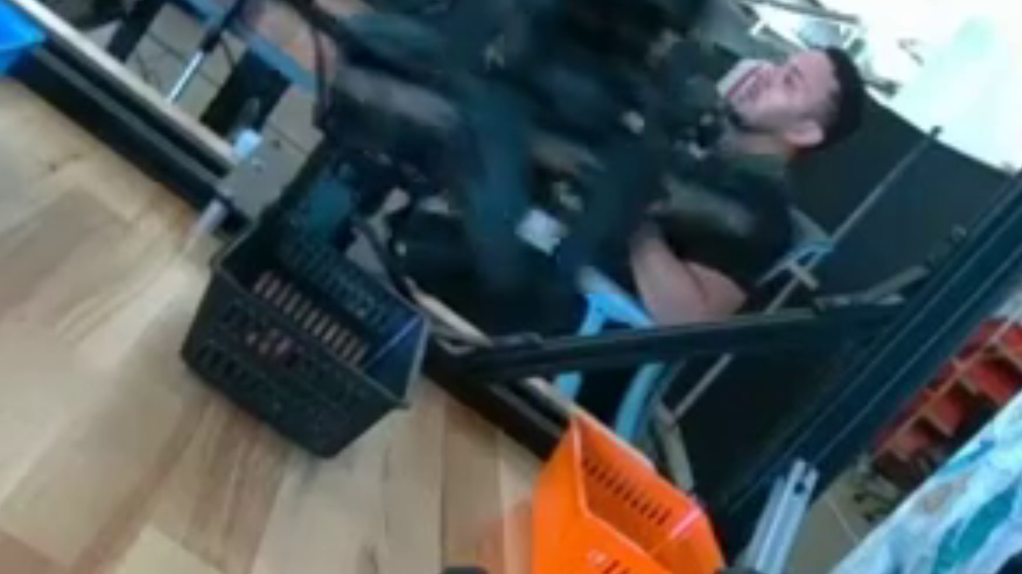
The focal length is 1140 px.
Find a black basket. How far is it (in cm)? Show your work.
Pixel: (306, 344)
Edge pixels: (210, 277), (404, 402)
Size in the image = √((404 − 210)² + (402 − 277)²) = 231 px
Real size ≈ 10.6 cm
Depth = focal length × real size ÷ size in the image = 1140 × 10.6 ÷ 231 = 52.3 cm
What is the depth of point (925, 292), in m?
0.747
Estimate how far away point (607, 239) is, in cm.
43.1
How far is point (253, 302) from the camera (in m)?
0.521
